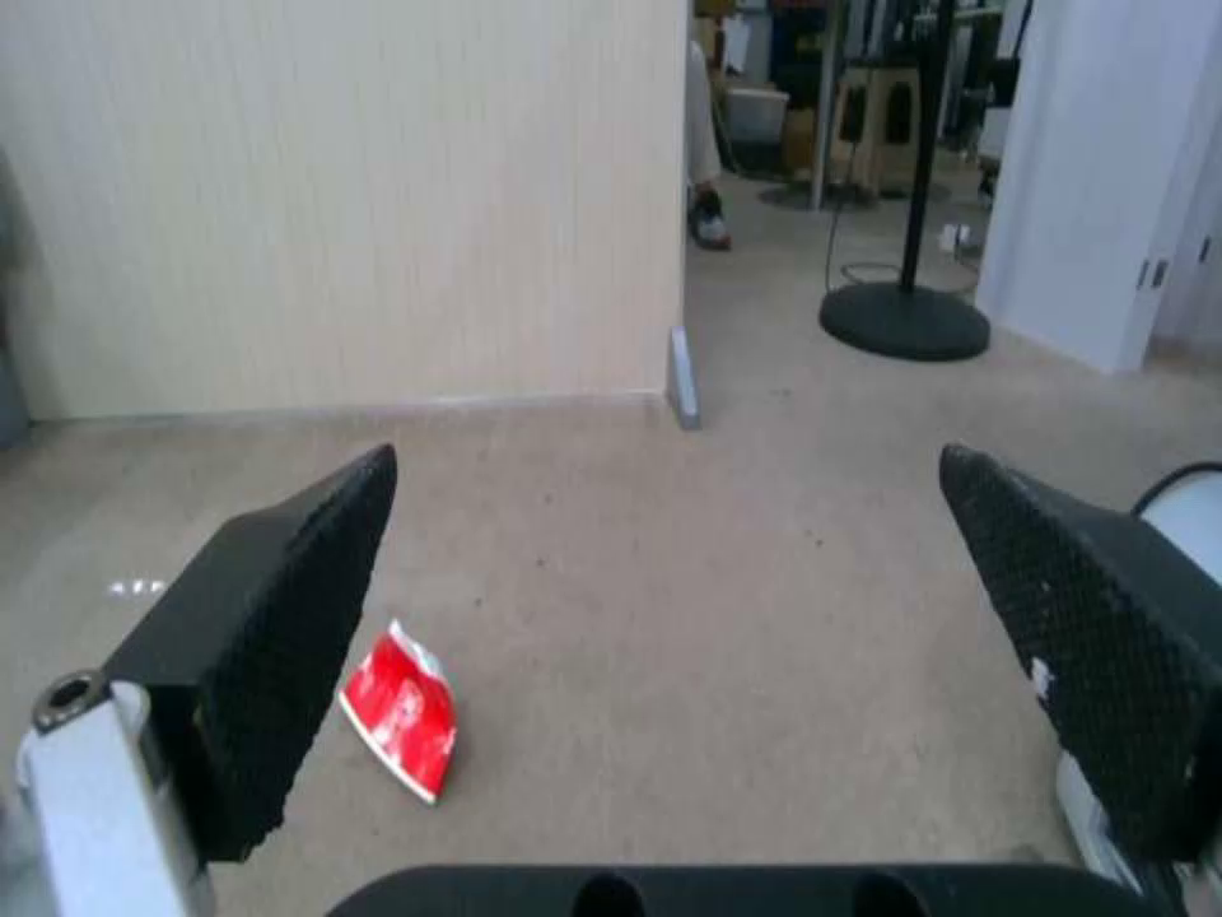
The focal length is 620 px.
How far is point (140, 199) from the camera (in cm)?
106.4
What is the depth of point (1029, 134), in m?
1.49
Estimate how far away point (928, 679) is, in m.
0.68
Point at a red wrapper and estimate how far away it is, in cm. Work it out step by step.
Pixel: (396, 698)
Edge pixels: (362, 663), (451, 752)
Apparent size = sqrt((451 - 362)**2 + (752 - 663)**2) = 126 px
True size ~ 12.9 cm
Distance = focal length * true size / apparent size = 620 * 12.9 / 126 = 63.5 cm
